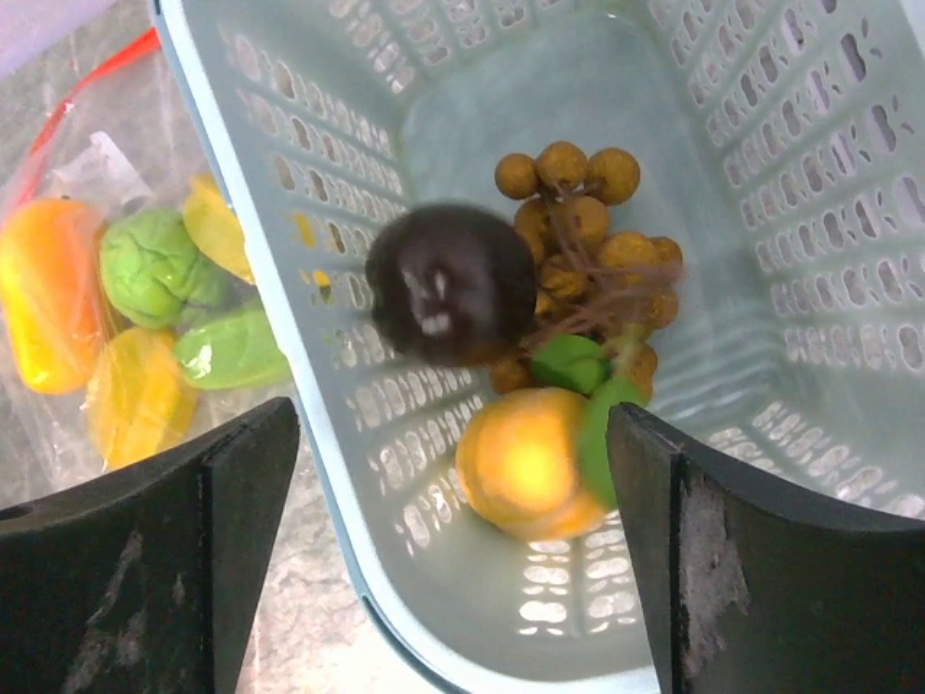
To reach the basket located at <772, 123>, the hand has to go right.
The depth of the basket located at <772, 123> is 21.8 cm.
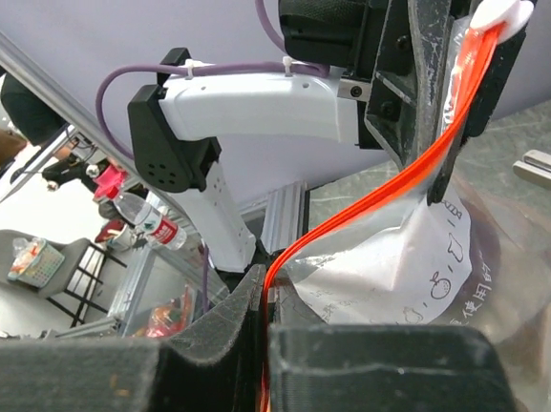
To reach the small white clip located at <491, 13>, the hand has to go right.
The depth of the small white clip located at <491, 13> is 13.3 cm.
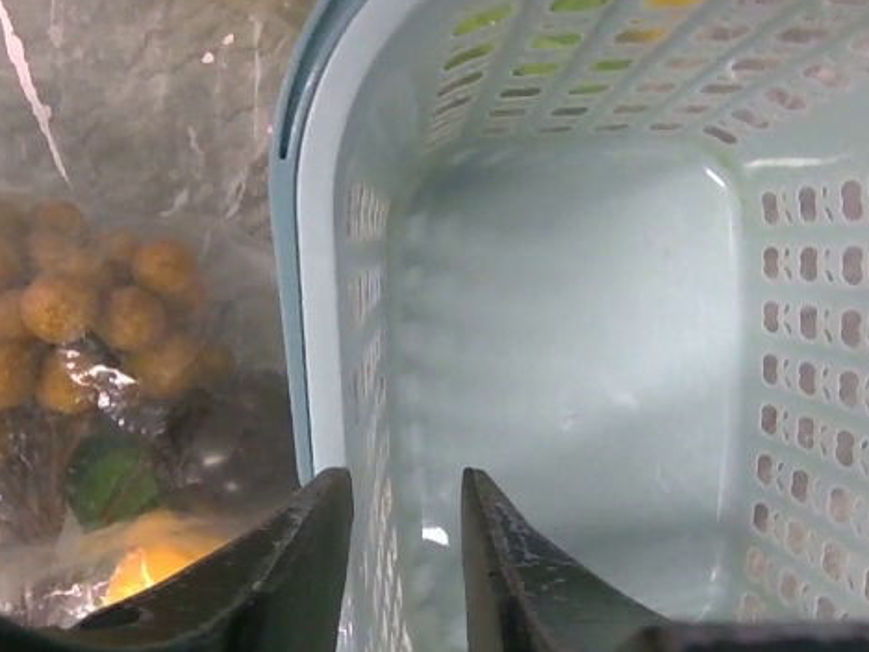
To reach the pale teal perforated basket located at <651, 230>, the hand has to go right.
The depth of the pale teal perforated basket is 31.6 cm.
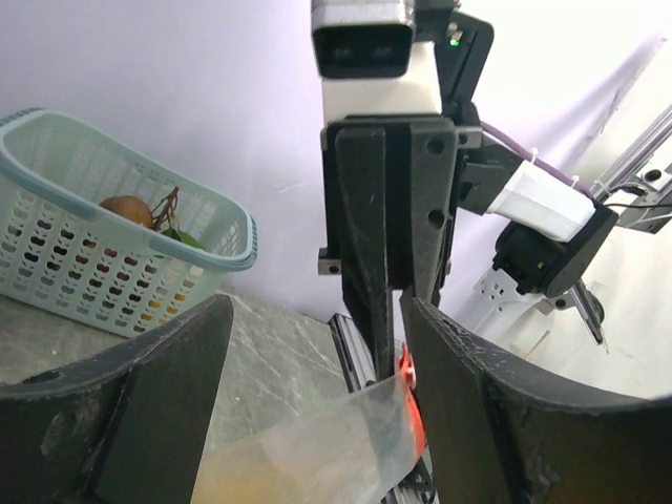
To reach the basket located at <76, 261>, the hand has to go left.
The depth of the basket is 43.7 cm.
